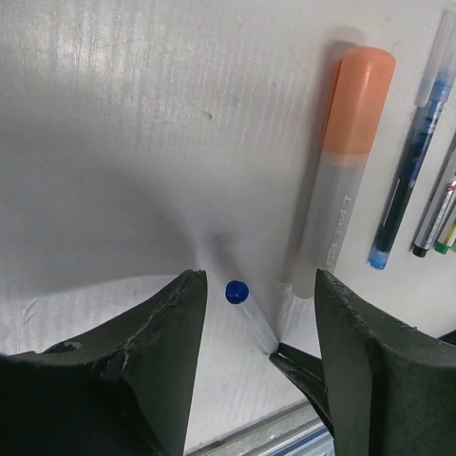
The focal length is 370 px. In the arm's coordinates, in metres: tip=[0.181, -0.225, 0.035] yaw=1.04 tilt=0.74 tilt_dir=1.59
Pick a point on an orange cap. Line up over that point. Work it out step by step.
Orange cap: pixel (365, 75)
Going straight down, the gripper lands at: (231, 254)
Gap right in the picture ≈ 0.050 m
Gap up in the picture ≈ 0.071 m
Picture right, in the arm's axes = (cos(yaw), sin(yaw)) = (cos(1.04), sin(1.04)) = (0.506, 0.862)
Picture up, in the arm's axes = (-sin(yaw), cos(yaw)) = (-0.862, 0.506)
Move = gap right × picture right + gap up × picture up = 0.050 × (0.506, 0.862) + 0.071 × (-0.862, 0.506) = (-0.036, 0.079) m
Goal = tip + move = (0.181, -0.225) + (-0.036, 0.079) = (0.145, -0.146) m
Distance to move = √((-0.036)² + 0.079²) = 0.087 m
Lined up before the move (within 0.02 m)? 0.087 ≥ 0.02, so no
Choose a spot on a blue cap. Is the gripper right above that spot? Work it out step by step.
Blue cap: pixel (236, 292)
Going straight down, the gripper lands at: (231, 254)
Gap right in the picture ≈ -0.003 m
Gap up in the picture ≈ -0.015 m
Picture right, in the arm's axes = (cos(yaw), sin(yaw)) = (cos(1.04), sin(1.04)) = (0.506, 0.862)
Picture up, in the arm's axes = (-sin(yaw), cos(yaw)) = (-0.862, 0.506)
Move = gap right × picture right + gap up × picture up = -0.003 × (0.506, 0.862) + (-0.015) × (-0.862, 0.506) = (0.011, -0.010) m
Goal = tip + move = (0.181, -0.225) + (0.011, -0.010) = (0.192, -0.235) m
Distance to move = √(0.011² + (-0.010)²) = 0.015 m
Lined up (within 0.02 m)? 0.015 < 0.02, so yes
